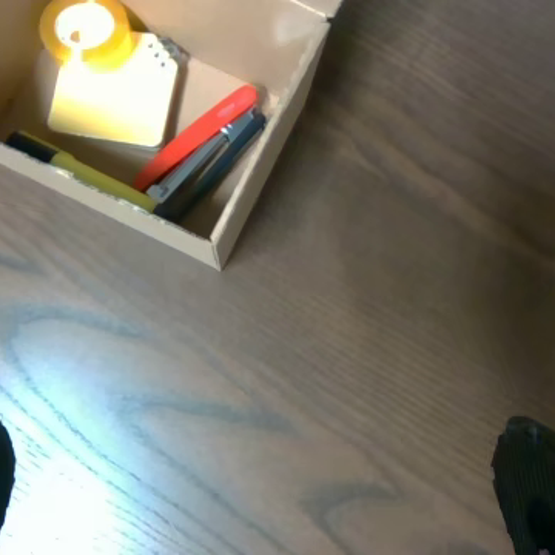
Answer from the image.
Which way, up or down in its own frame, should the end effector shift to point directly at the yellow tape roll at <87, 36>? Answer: Up.
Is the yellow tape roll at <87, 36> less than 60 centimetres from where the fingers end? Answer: Yes.
